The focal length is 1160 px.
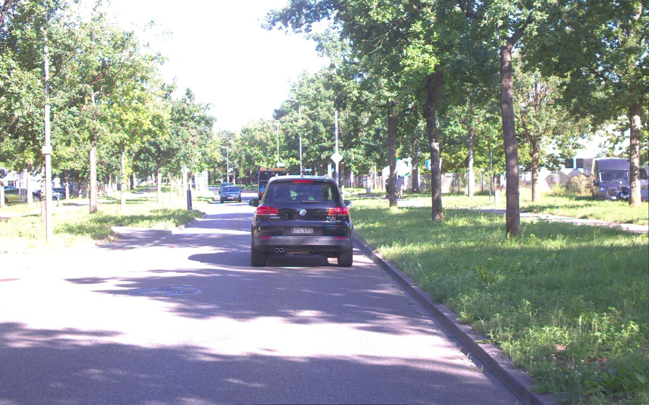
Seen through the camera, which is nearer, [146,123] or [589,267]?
[589,267]

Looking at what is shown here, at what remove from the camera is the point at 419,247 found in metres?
21.9

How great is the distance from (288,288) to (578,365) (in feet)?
27.8

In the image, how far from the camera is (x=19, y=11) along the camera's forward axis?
2681cm

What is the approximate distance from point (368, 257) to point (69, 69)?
12.1 m

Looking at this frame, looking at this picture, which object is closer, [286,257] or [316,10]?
[286,257]

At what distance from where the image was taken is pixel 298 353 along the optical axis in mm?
10593

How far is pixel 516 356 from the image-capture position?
30.8 ft

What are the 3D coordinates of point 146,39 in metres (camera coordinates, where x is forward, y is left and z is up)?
(46.30, 7.03, 6.30)

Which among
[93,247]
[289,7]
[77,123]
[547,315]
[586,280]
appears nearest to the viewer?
[547,315]

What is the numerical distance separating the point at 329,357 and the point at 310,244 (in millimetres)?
9499

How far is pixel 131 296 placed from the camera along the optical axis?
15852mm

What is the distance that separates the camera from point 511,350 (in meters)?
9.53

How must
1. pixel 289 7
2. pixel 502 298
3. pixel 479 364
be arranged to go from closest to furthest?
pixel 479 364
pixel 502 298
pixel 289 7

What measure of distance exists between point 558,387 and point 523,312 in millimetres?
3210

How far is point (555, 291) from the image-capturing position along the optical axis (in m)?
13.7

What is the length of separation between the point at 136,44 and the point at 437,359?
36988 millimetres

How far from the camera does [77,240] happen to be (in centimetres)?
2956

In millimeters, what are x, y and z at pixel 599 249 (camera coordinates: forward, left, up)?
(18677, -4465, -825)

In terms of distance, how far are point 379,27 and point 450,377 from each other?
27558 millimetres

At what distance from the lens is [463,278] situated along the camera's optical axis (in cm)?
1552

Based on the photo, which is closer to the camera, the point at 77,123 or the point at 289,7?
the point at 289,7

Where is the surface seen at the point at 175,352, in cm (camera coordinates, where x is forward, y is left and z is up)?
(1068, 135, -142)
